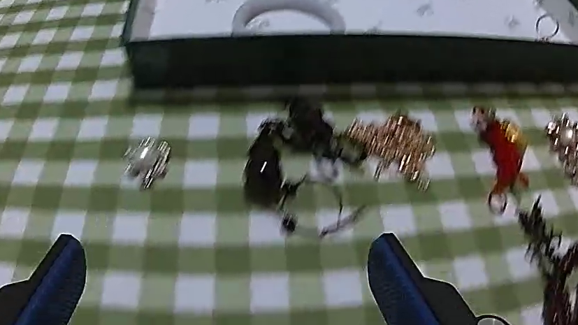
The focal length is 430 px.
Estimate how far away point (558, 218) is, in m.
0.165
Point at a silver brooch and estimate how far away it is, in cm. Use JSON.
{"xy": [148, 159], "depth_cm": 19.5}
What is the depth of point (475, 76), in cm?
22.5
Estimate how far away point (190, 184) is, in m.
0.190
